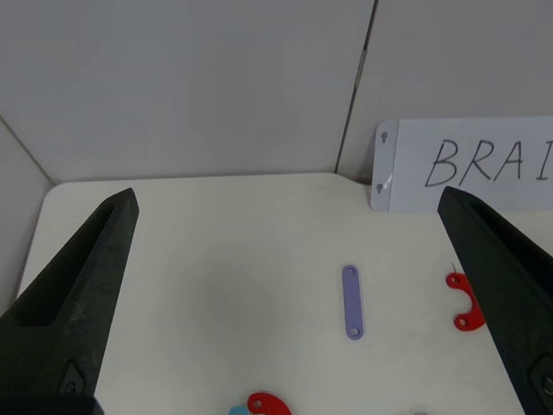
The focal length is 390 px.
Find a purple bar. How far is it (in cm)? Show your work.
Position in the image: (352, 300)
Opposite edges: (350, 264), (355, 339)
Apparent span = sqrt((355 - 350)^2 + (339 - 264)^2) = 75 px
Real span: about 8.8 cm
Depth = focal length * real span / apparent span = 390 * 8.8 / 75 = 45.8 cm
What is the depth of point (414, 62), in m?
0.411
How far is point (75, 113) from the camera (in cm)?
45.7
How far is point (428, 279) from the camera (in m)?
0.472
